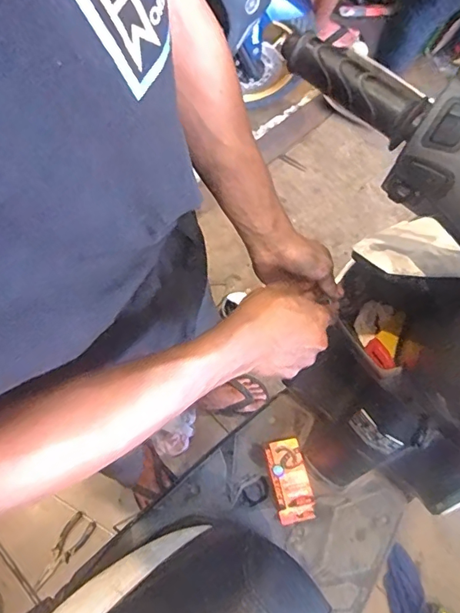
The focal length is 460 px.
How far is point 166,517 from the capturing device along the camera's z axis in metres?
0.920

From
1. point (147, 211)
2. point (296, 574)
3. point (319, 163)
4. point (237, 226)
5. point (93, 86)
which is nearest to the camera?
point (93, 86)

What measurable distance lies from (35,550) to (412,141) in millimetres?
1438

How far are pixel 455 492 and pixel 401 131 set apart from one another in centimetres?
66.0

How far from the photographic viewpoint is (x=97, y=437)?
0.990 feet

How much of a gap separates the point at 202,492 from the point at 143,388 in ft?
2.395

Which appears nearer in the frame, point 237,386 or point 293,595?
point 293,595

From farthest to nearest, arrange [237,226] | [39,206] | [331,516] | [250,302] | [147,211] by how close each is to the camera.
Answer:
1. [331,516]
2. [237,226]
3. [250,302]
4. [147,211]
5. [39,206]

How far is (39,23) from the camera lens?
0.176 meters

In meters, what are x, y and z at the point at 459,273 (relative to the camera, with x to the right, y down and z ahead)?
(0.231, -0.033, 0.463)

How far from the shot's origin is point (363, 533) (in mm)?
973

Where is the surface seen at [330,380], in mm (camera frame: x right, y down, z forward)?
(189, 139, 861)

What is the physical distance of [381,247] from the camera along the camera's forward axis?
1.633 feet

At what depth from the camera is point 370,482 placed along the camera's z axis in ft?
3.409

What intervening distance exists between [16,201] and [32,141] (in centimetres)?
3.0

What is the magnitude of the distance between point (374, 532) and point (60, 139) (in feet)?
3.346

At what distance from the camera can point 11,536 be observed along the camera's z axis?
1324 millimetres

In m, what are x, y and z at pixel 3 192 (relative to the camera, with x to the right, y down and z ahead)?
(-0.102, -0.052, 0.208)

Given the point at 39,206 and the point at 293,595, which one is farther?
the point at 293,595

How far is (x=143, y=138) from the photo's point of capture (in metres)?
0.244

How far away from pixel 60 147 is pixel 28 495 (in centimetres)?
20.1

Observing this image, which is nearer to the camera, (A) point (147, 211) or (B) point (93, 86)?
(B) point (93, 86)

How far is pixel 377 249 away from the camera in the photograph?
1.638 ft
